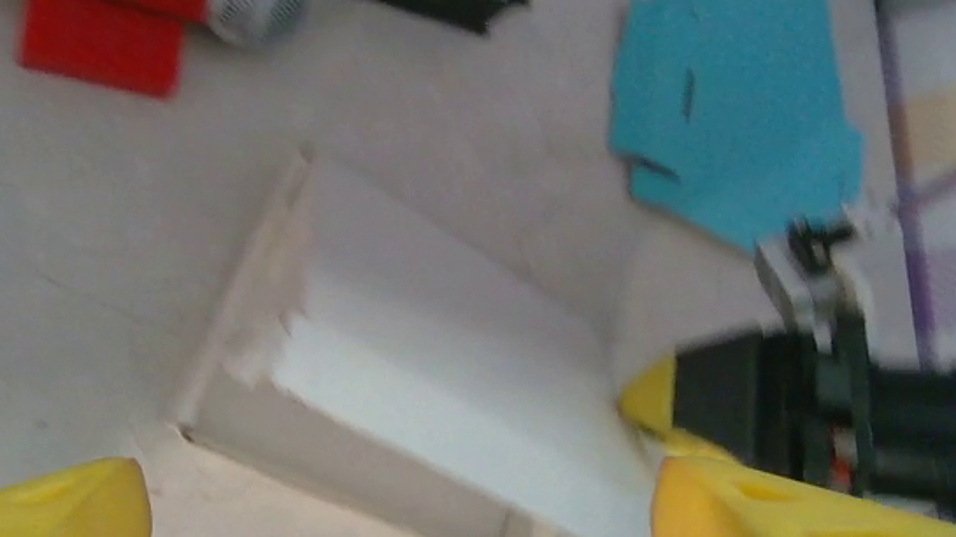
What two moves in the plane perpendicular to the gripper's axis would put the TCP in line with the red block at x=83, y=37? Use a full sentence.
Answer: The end effector points straight at the red block at x=83, y=37 after shifting 128 millimetres left and 21 millimetres up.
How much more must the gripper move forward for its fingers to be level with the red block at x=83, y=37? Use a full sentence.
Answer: Counting only the direction the gripper points, the red block at x=83, y=37 is ahead of the jaw tips by 220 millimetres.
